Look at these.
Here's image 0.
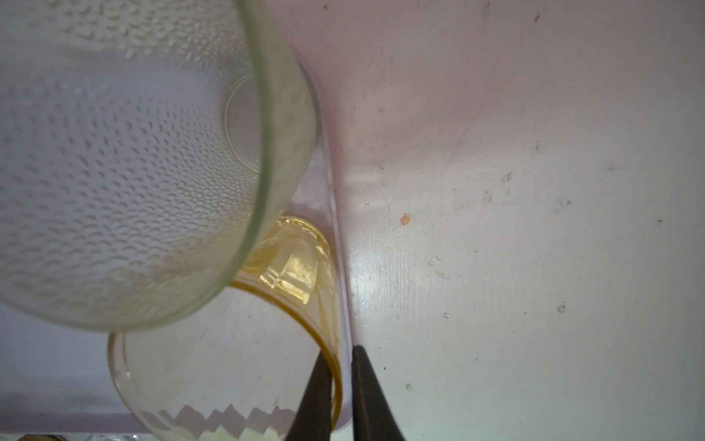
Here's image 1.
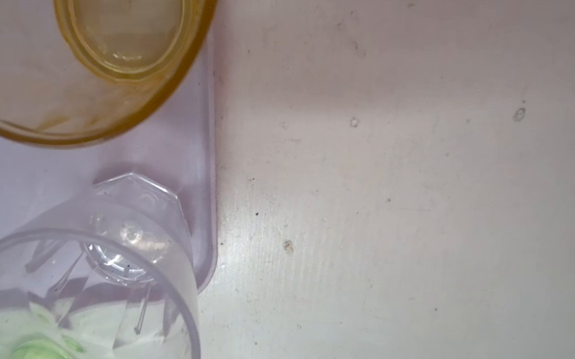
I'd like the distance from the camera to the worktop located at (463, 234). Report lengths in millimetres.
219 mm
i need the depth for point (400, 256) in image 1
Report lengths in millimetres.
215 mm
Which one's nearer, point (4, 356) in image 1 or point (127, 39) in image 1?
point (4, 356) in image 1
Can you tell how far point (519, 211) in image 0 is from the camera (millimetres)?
152 mm
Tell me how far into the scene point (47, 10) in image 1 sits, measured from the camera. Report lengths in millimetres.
141 mm
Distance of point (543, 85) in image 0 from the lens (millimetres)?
131 mm
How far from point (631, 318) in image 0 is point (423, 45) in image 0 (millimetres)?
218 mm
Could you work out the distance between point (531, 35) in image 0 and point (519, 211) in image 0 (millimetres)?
88 mm
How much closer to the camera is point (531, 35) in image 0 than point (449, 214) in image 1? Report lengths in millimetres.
88 mm
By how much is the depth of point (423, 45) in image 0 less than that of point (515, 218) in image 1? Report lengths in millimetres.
92 mm
